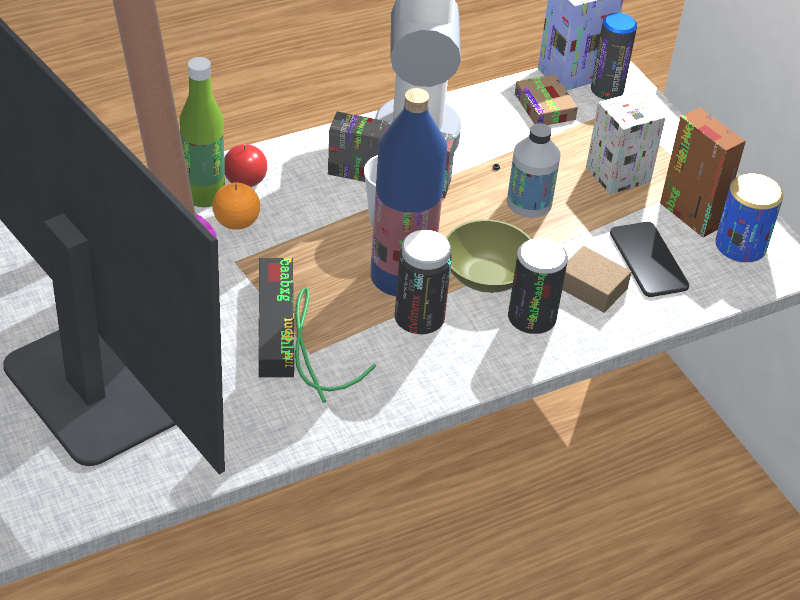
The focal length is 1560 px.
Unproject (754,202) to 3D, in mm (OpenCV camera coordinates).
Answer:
(486, -134, 2146)

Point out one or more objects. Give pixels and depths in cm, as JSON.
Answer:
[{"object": "can", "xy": [749, 217], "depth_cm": 215.7}, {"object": "box", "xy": [595, 279], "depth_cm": 212.7}]

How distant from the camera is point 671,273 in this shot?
218.4 cm

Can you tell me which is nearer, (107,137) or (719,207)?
(107,137)

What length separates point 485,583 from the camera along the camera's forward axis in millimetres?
2578

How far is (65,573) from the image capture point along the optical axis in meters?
2.543

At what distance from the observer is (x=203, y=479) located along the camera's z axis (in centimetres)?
189.2

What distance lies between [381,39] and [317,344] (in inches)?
67.04

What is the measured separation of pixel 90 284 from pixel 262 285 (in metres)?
0.318

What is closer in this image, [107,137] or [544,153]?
[107,137]

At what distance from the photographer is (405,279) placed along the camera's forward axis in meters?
2.018

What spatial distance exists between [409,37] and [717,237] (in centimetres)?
52.2

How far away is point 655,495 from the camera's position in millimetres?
2729

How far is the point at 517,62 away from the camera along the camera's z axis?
3595mm

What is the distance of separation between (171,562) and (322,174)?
28.40 inches

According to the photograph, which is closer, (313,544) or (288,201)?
(288,201)

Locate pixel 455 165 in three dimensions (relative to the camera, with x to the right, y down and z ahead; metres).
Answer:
(0.083, -0.201, 2.334)

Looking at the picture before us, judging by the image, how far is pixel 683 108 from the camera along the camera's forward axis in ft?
8.810
